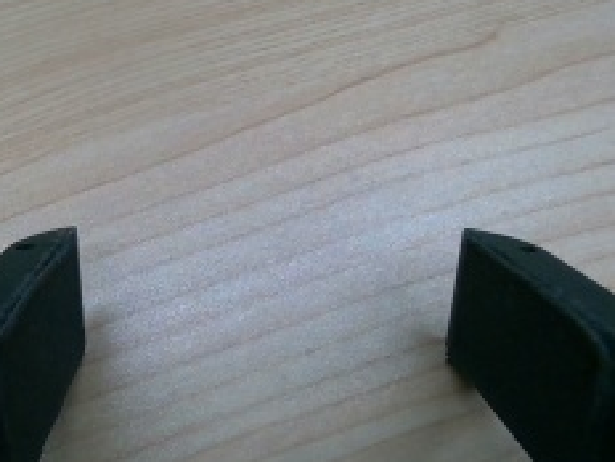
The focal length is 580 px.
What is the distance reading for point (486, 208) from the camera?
128 millimetres

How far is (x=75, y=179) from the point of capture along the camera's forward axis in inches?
4.63

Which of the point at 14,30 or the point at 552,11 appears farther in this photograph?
the point at 552,11

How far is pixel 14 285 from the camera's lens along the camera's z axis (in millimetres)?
68

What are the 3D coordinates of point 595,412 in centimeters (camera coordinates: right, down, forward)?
(3.1, 2.0, 6.9)

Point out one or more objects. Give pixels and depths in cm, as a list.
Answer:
- table (178,91): 13.3 cm

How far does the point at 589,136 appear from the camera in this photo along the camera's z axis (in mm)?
143

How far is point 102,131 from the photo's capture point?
0.125m

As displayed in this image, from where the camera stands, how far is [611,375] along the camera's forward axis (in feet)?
0.222

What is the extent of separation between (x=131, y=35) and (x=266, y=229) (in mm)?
64

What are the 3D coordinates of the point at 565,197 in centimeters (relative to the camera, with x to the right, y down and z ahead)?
(5.4, -0.7, 13.3)

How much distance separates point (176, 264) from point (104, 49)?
0.063 m

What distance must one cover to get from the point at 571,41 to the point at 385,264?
3.31 inches

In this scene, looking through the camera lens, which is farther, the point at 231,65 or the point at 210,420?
the point at 231,65

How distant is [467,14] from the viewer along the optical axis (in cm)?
15.9

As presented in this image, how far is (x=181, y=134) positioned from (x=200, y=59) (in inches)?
0.92

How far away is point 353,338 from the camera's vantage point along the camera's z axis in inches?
4.31

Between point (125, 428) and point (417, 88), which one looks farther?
point (417, 88)
